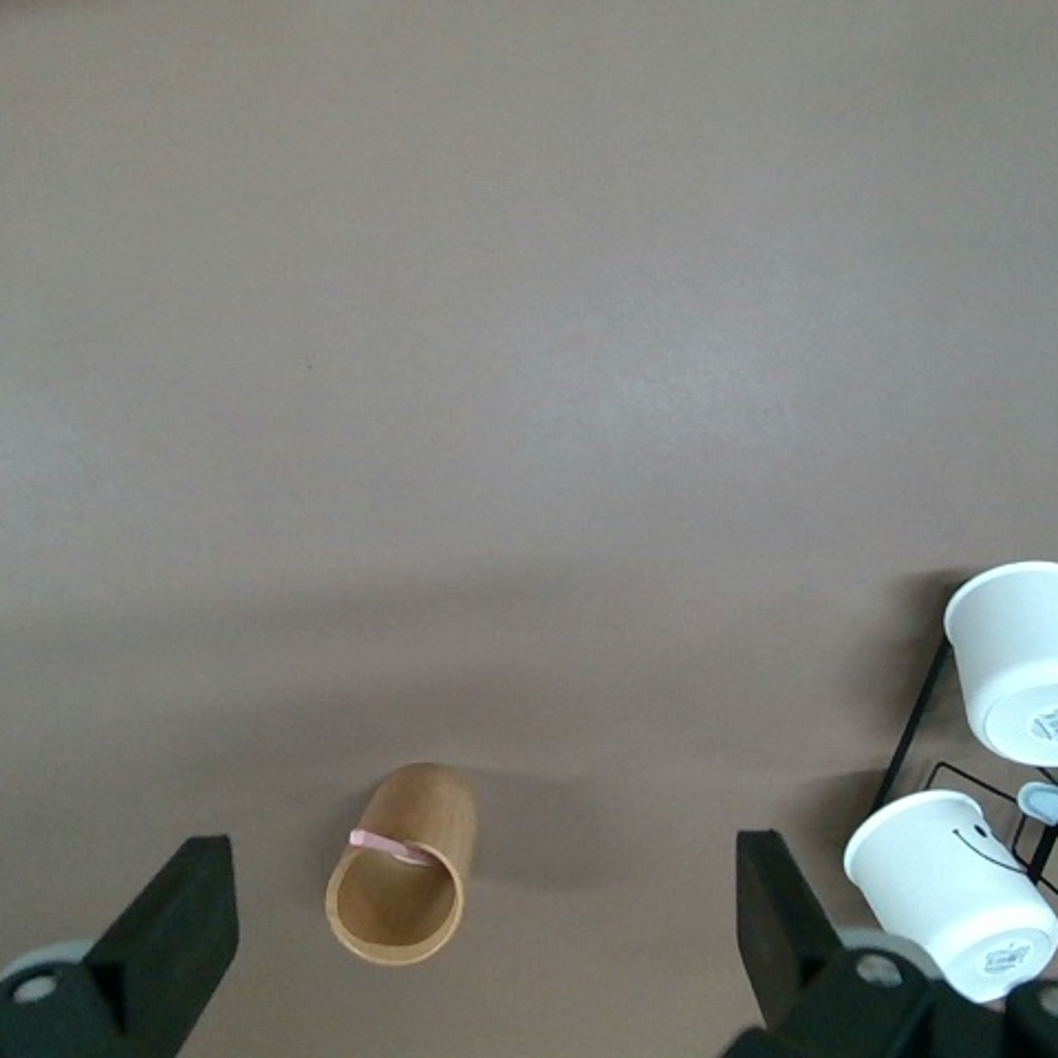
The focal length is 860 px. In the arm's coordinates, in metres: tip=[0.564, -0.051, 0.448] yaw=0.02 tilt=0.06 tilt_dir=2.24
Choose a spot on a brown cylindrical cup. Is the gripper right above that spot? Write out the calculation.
Brown cylindrical cup: at (395, 909)
Spot straight below the gripper: (547, 573)
Error right in the image ~ -0.100 m
Error up in the image ~ -0.212 m
Image right, in the arm's axes = (cos(yaw), sin(yaw)) = (cos(0.02), sin(0.02)) = (1.000, 0.020)
Image up, in the arm's axes = (-sin(yaw), cos(yaw)) = (-0.020, 1.000)
Move = error right * image right + error up * image up = -0.100 * (1.000, 0.020) + (-0.212) * (-0.020, 1.000) = (-0.096, -0.214) m
Goal = tip + move = (0.564, -0.051) + (-0.096, -0.214) = (0.468, -0.265) m
Distance to move = sqrt((-0.096)**2 + (-0.214)**2) = 0.235 m
Lined up (within 0.02 m)? 0.235 >= 0.02, so no
